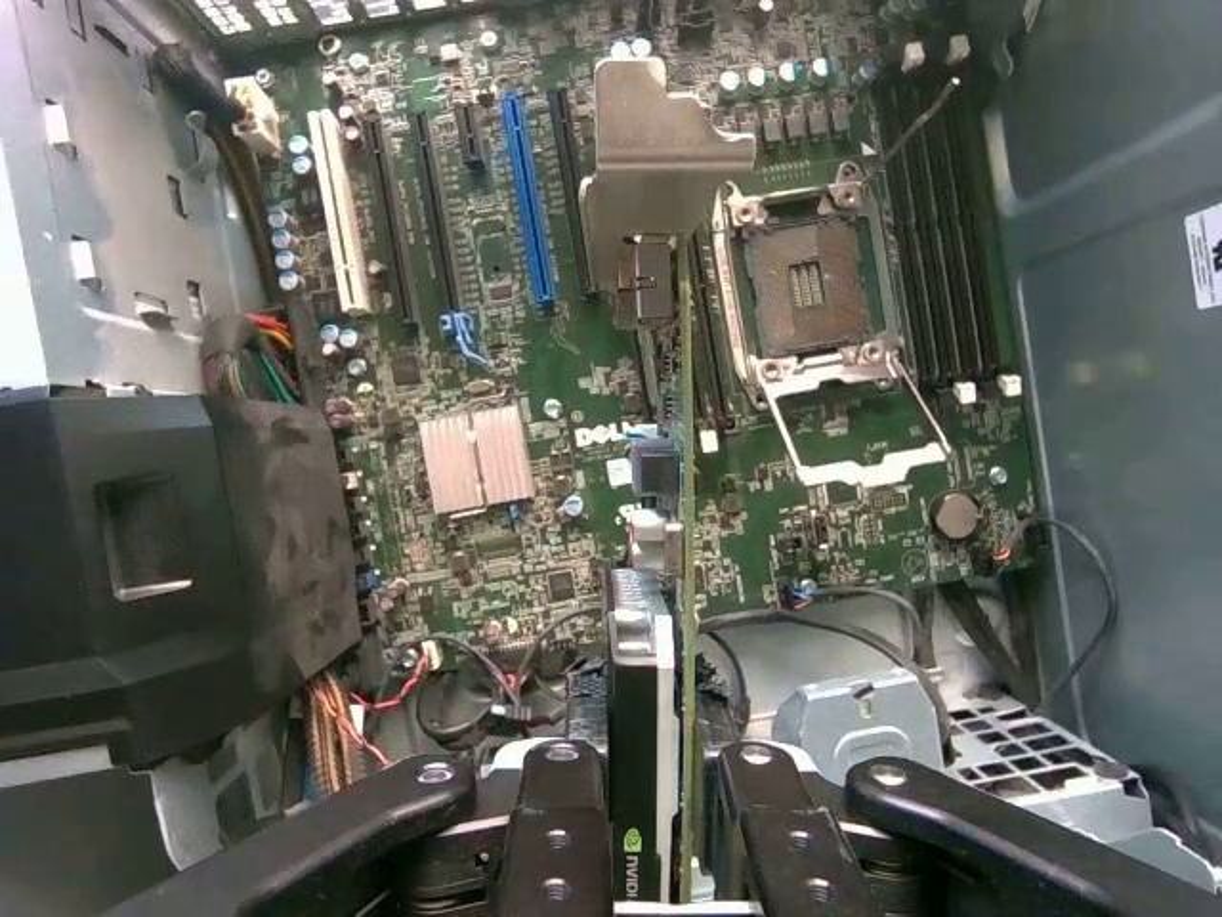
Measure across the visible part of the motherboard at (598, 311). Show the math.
Physical size ≈ 31.1 cm
Edge pixels: (300, 356), (997, 252)
Apparent size = √((997 - 300)² + (356 - 252)²) = 705 px
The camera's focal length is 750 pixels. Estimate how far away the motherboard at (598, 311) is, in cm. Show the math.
Depth = focal length · physical size / apparent size = 750 · 31.1 / 705 = 33.1 cm
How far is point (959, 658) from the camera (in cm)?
36.2
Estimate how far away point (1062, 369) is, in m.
0.313
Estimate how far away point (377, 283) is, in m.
0.333
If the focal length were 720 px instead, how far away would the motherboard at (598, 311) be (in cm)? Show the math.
Depth = focal length · physical size / apparent size = 720 · 31.1 / 705 = 31.8 cm
